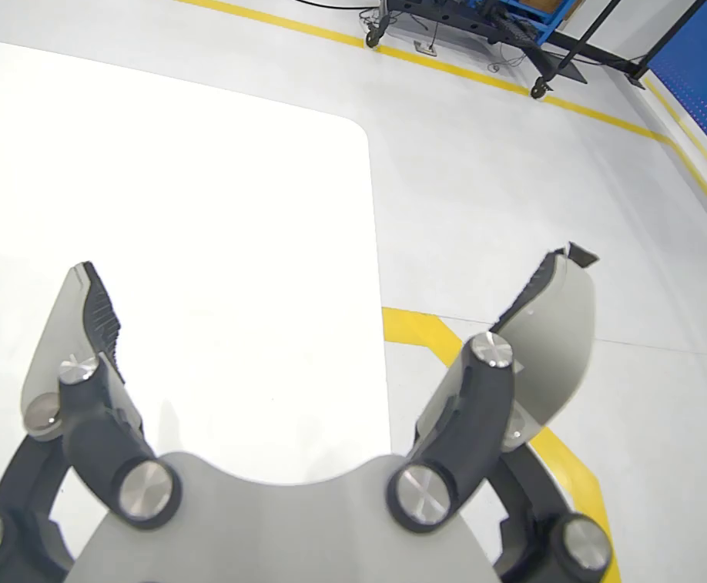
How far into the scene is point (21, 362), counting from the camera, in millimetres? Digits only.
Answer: 218
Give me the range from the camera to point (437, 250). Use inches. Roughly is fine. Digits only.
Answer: 48
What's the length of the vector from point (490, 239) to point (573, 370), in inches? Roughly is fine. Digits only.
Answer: 52
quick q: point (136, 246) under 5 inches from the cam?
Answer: no
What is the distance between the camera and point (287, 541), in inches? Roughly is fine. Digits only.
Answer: 2
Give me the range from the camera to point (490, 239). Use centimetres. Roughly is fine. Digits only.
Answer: 132
